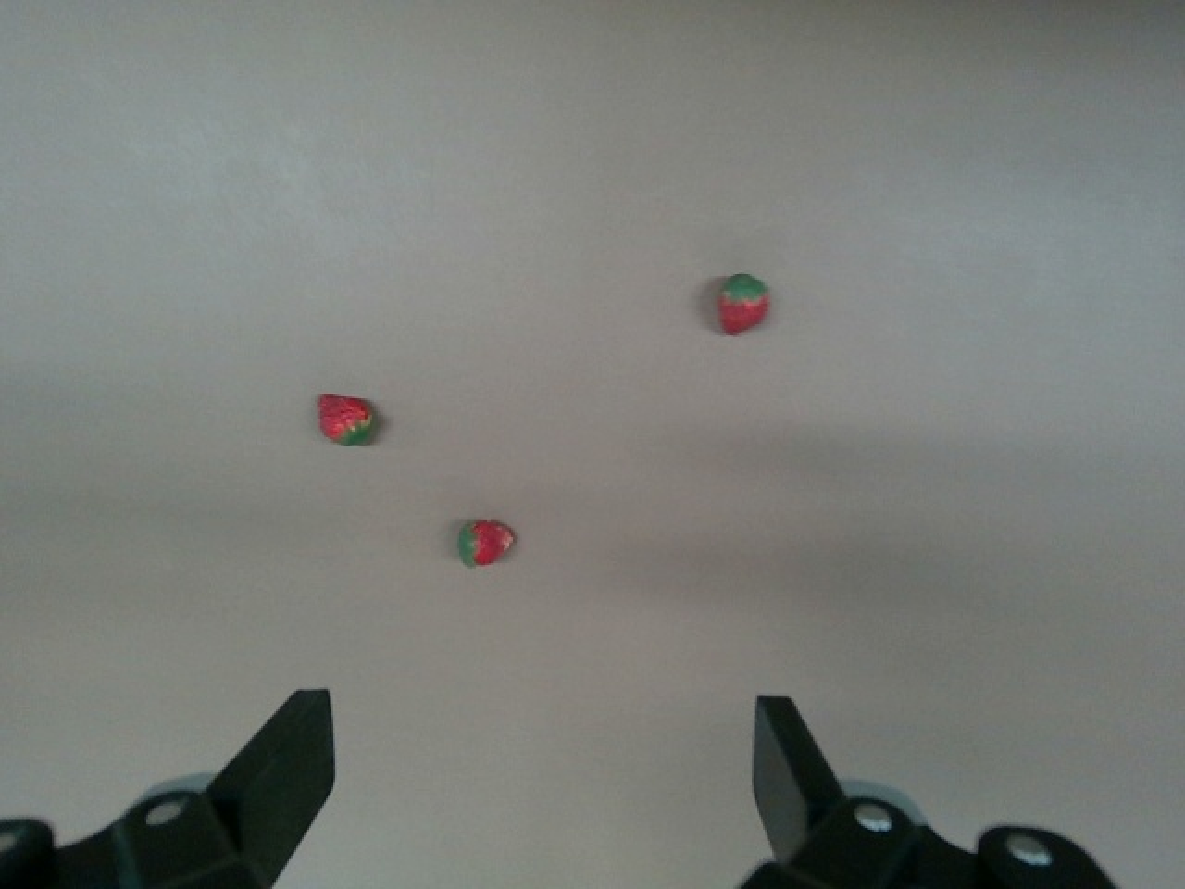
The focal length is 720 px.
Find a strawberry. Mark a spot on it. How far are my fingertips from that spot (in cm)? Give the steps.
Where the fingertips would meet: pixel (550, 708), depth ≈ 16.4 cm
Strawberry: pixel (743, 304), depth ≈ 44.2 cm
Forward = object depth - fingertip depth = 44.2 - 16.4 = 27.8 cm
Right of the fingertips ≈ 10.1 cm
Down from the fingertips ≈ -14.8 cm
Straight-line distance = sqrt(forward^2 + right^2 + down^2) = sqrt(27.8^2 + 10.1^2 + (-14.8)^2) = 33.1 cm
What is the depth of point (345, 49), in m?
0.43
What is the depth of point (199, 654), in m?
0.51
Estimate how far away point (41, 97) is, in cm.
43.4
